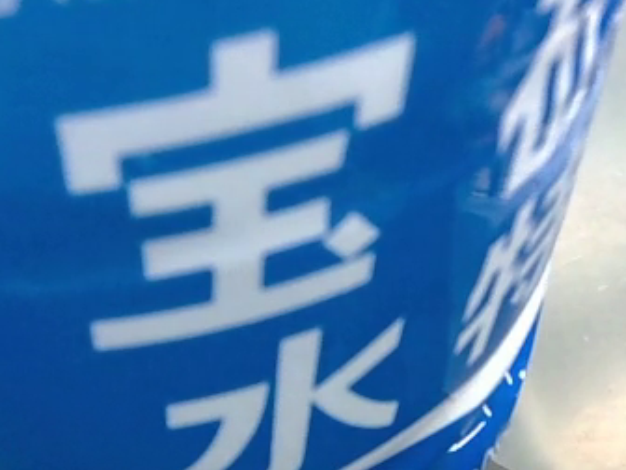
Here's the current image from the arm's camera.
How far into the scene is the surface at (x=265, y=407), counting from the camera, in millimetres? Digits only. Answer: 55
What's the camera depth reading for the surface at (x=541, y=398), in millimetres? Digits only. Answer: 409
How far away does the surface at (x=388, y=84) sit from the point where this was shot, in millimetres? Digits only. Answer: 44
